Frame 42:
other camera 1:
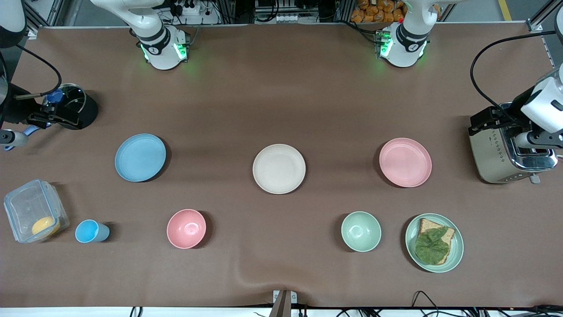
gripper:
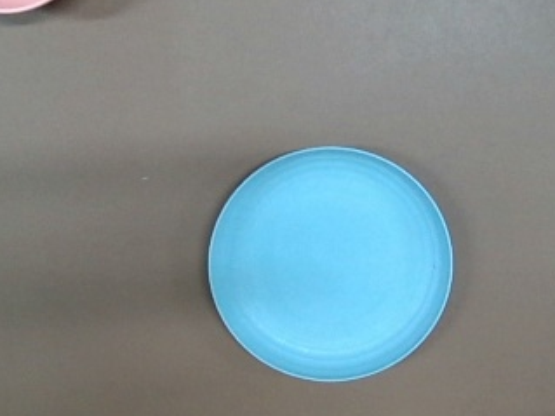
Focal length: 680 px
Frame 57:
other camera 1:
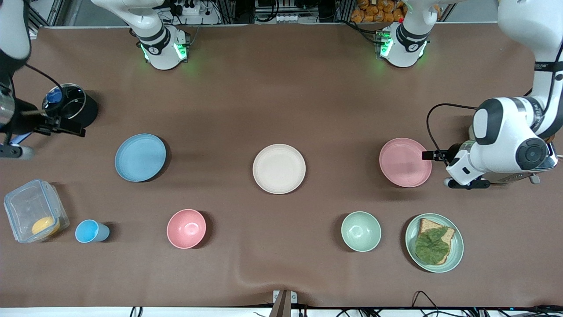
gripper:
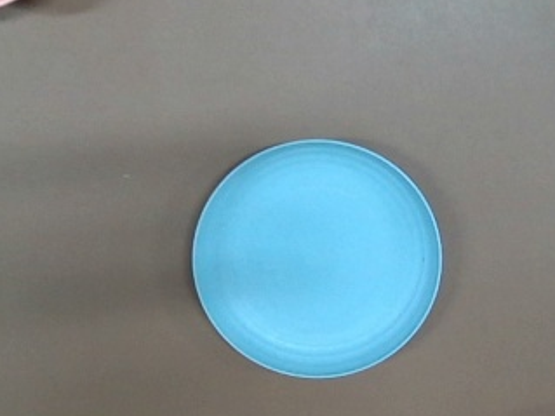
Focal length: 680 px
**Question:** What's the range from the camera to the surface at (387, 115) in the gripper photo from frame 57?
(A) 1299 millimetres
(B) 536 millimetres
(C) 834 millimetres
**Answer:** (B) 536 millimetres

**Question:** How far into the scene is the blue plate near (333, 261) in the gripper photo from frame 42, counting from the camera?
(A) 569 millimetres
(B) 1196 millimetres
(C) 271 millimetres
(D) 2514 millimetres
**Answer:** (A) 569 millimetres

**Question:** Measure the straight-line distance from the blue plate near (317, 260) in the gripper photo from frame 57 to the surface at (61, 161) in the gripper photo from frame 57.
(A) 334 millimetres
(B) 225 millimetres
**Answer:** (B) 225 millimetres

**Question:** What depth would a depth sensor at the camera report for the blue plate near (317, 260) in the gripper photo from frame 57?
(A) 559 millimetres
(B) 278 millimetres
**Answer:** (A) 559 millimetres

